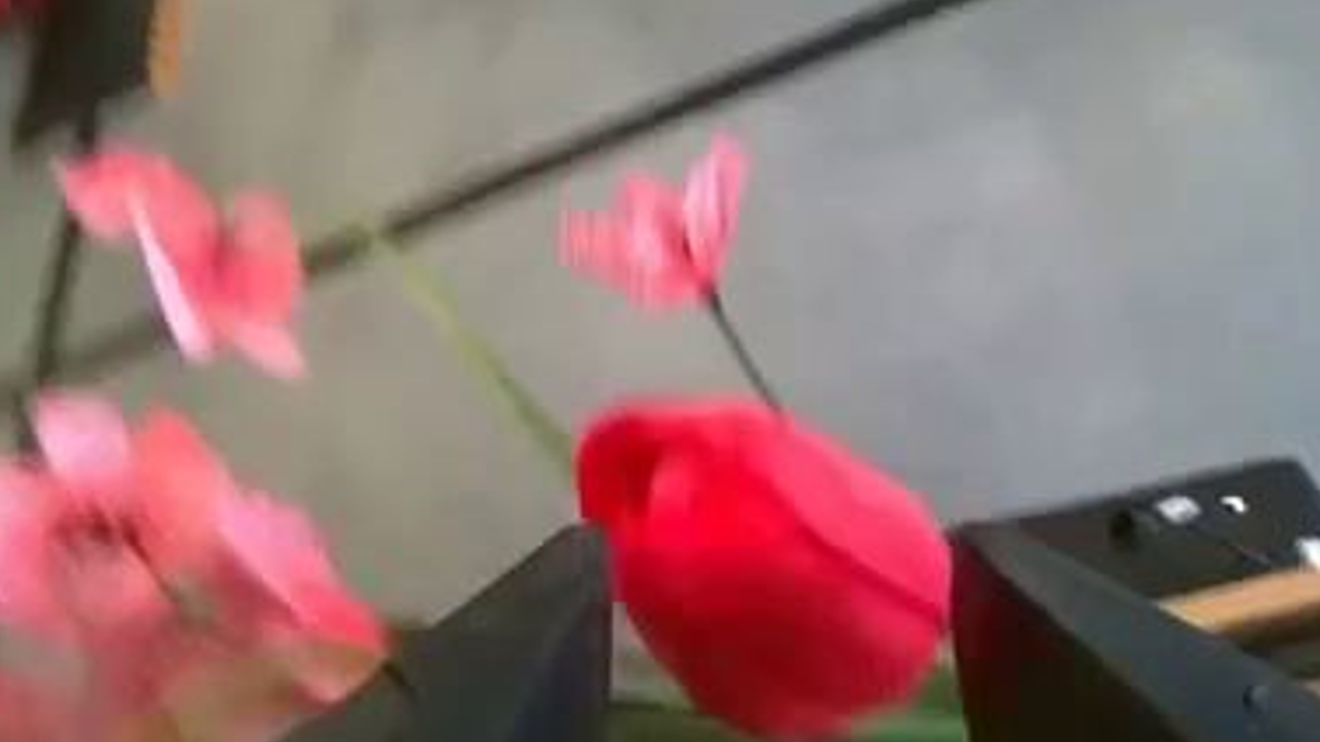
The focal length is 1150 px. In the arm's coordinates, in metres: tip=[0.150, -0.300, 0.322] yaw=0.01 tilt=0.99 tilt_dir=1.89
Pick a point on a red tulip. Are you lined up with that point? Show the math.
Red tulip: at (765, 561)
Spot straight below the gripper: (820, 611)
Offset right in the image ≈ -0.005 m
Offset up in the image ≈ 0.005 m
Image right, in the arm's axes = (cos(yaw), sin(yaw)) = (cos(0.01), sin(0.01)) = (1.000, 0.010)
Image up, in the arm's axes = (-sin(yaw), cos(yaw)) = (-0.010, 1.000)
Move = offset right × image right + offset up × image up = -0.005 × (1.000, 0.010) + 0.005 × (-0.010, 1.000) = (-0.005, 0.005) m
Goal = tip + move = (0.150, -0.300) + (-0.005, 0.005) = (0.145, -0.295) m
Length of the move = √((-0.005)² + 0.005²) = 0.007 m
Lined up (within 0.02 m)? 0.007 < 0.02, so yes
